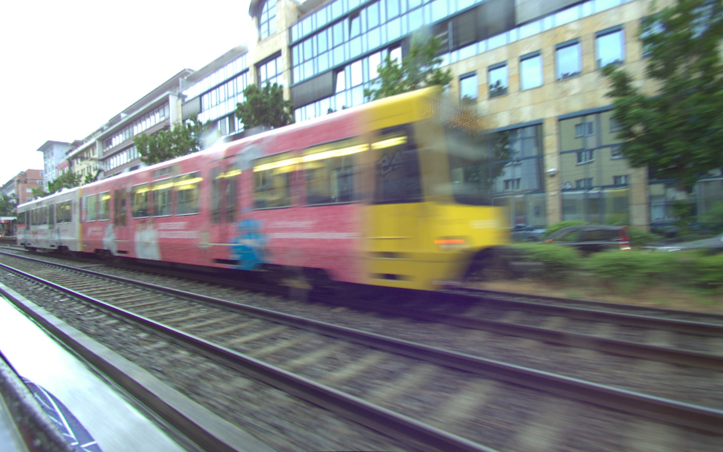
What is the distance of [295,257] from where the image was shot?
733 cm

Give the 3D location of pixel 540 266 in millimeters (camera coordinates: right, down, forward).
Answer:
(2724, 599, 5538)

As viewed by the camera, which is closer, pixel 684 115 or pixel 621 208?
pixel 684 115

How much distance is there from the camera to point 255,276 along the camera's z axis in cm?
1151

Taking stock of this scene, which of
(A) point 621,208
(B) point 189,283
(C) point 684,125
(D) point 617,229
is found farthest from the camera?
(A) point 621,208

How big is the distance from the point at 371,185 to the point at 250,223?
11.0 feet

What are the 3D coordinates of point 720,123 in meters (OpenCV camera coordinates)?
(10.89, -2.94, 11.22)

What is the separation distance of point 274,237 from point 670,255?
7261 mm

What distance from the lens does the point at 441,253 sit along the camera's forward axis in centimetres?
546

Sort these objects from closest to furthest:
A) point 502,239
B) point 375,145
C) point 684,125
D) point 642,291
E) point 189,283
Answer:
point 502,239 → point 642,291 → point 375,145 → point 189,283 → point 684,125

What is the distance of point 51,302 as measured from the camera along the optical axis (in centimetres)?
737

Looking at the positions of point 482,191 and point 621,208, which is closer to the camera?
point 482,191

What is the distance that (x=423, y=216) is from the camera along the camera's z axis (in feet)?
17.9

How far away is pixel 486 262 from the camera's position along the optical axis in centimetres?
493

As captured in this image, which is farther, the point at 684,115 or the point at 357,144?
the point at 684,115

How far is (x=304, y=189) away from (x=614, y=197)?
14100 mm

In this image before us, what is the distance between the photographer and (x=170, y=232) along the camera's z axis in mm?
10959

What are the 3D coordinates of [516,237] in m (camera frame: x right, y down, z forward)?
(2.18, 0.17, 5.11)

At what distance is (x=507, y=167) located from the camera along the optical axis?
4835 millimetres

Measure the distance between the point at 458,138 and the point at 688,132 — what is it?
12.1 meters

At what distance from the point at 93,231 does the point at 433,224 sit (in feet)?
52.4

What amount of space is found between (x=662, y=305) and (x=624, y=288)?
0.83 metres

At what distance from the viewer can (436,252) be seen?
18.0 feet
